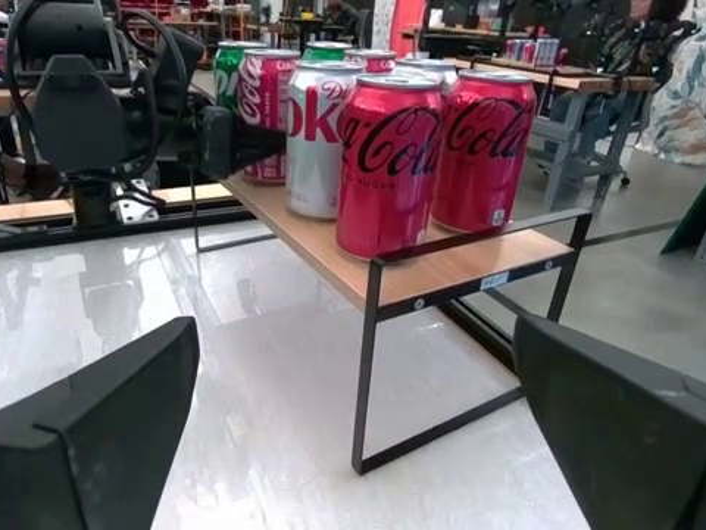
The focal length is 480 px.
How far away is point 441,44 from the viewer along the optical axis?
4.00 m

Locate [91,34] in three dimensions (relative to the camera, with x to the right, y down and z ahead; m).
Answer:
(-0.205, -0.181, 0.356)

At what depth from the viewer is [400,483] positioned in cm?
36.2

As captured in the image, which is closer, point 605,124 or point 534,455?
point 534,455

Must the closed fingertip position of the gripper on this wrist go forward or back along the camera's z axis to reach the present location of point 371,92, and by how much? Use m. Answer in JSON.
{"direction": "forward", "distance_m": 0.187}

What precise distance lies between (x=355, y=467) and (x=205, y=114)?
30.0cm

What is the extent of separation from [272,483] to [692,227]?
10.010 feet

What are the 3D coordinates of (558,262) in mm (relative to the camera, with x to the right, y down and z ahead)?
(158, -2, 385)

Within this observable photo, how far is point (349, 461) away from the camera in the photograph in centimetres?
37.4

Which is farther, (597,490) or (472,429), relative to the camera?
(472,429)

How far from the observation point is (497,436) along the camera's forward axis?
410mm

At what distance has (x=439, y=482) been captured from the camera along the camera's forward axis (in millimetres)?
367

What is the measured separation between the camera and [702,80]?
3617 mm

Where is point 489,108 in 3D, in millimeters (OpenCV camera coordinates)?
(96, -112, 349)

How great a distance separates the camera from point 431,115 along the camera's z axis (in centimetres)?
29.8

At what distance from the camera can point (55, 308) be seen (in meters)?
0.52

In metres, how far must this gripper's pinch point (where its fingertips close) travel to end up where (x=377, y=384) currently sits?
0.36

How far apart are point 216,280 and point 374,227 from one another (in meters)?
0.34

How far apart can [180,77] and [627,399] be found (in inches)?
15.57

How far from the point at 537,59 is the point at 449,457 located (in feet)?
12.21

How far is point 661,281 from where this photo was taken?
247.5 cm

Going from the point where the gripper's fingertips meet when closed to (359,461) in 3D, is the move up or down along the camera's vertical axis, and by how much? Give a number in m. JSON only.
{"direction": "down", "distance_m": 0.129}

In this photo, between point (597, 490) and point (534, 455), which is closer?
point (597, 490)

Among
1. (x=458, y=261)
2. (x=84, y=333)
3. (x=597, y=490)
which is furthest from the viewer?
(x=84, y=333)

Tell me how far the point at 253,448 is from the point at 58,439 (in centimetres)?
34.7

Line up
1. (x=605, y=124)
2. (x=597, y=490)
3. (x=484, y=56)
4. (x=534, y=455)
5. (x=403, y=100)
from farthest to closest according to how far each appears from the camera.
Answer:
(x=484, y=56) > (x=605, y=124) > (x=534, y=455) > (x=403, y=100) > (x=597, y=490)

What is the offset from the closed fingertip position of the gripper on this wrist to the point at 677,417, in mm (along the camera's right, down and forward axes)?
(43, 2, -41)
